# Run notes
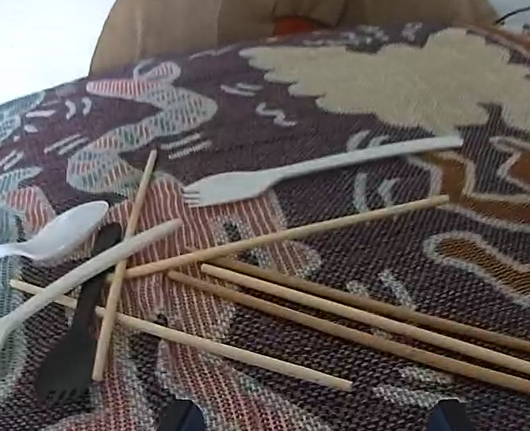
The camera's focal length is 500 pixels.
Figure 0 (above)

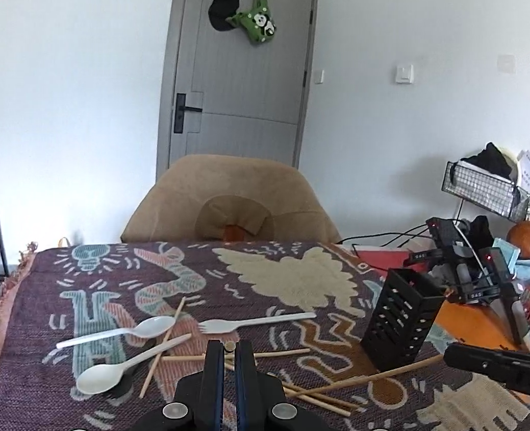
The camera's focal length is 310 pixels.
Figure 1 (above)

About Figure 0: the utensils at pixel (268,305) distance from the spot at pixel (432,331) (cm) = 7.0
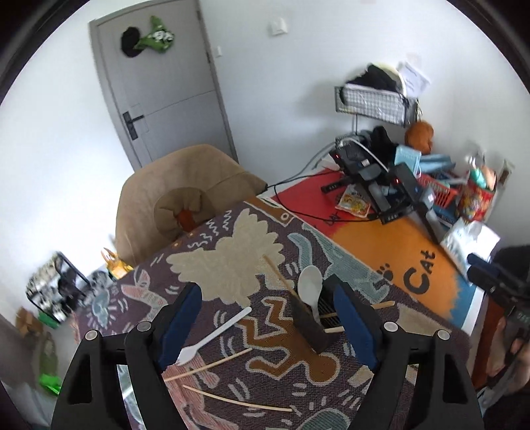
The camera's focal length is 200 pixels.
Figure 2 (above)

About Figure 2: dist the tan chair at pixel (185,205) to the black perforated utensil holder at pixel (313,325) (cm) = 58.4
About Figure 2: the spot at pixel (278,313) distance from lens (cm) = 34.5
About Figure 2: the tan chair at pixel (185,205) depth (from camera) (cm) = 65.7
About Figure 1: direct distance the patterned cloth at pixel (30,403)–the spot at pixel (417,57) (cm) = 149.3
